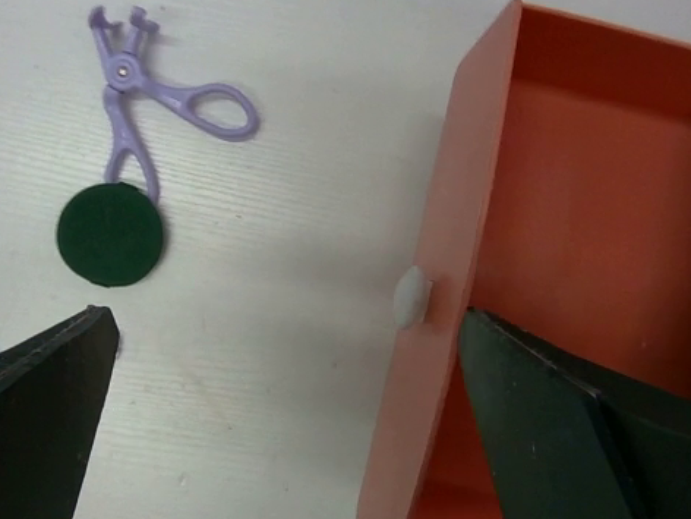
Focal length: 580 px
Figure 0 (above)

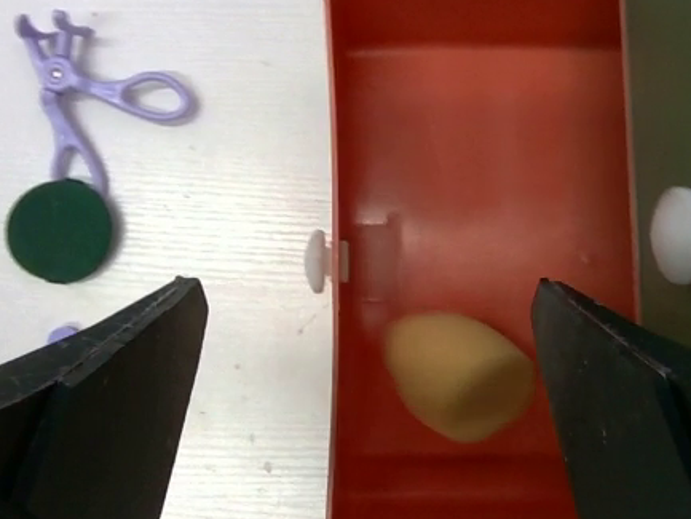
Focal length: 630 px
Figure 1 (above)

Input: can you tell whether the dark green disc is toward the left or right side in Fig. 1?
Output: left
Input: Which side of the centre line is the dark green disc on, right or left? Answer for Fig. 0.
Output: left
